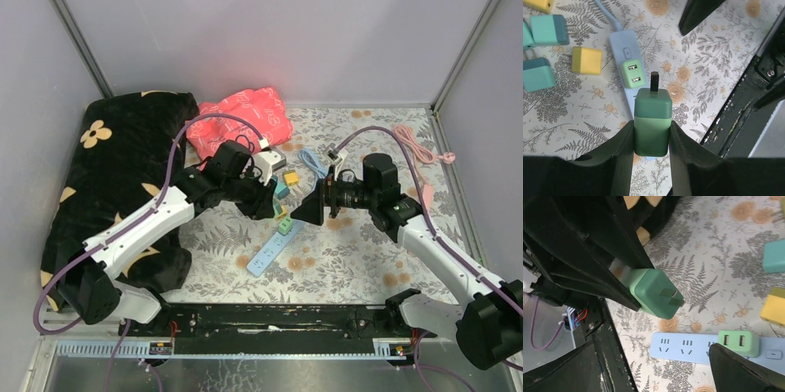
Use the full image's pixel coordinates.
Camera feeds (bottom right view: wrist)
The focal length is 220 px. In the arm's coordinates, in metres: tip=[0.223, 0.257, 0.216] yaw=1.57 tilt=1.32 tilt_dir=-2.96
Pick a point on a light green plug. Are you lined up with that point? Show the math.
Light green plug: pixel (738, 342)
Where the gripper would land if lowered vertically: (739, 377)
Gap right in the picture ~ 0.024 m
Gap up in the picture ~ 0.030 m
Picture right, in the arm's axes = (cos(yaw), sin(yaw)) = (cos(1.57), sin(1.57)) = (0.001, 1.000)
Picture up, in the arm's axes = (-sin(yaw), cos(yaw)) = (-1.000, 0.001)
Move = gap right * picture right + gap up * picture up = 0.024 * (0.001, 1.000) + 0.030 * (-1.000, 0.001) = (-0.030, 0.024) m
Goal = tip + move = (0.223, 0.257) + (-0.030, 0.024) = (0.193, 0.281) m
Distance to move = sqrt((-0.030)**2 + 0.024**2) = 0.038 m
Lined up (within 0.02 m)? 0.038 >= 0.02, so no
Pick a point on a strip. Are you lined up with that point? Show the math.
Strip: pixel (689, 347)
Where the gripper would land if lowered vertically: (739, 377)
Gap right in the picture ~ -0.061 m
Gap up in the picture ~ 0.048 m
Picture right, in the arm's axes = (cos(yaw), sin(yaw)) = (cos(1.57), sin(1.57)) = (0.001, 1.000)
Picture up, in the arm's axes = (-sin(yaw), cos(yaw)) = (-1.000, 0.001)
Move = gap right * picture right + gap up * picture up = -0.061 * (0.001, 1.000) + 0.048 * (-1.000, 0.001) = (-0.048, -0.061) m
Goal = tip + move = (0.223, 0.257) + (-0.048, -0.061) = (0.175, 0.196) m
Distance to move = sqrt((-0.048)**2 + (-0.061)**2) = 0.078 m
Lined up (within 0.02 m)? 0.078 >= 0.02, so no
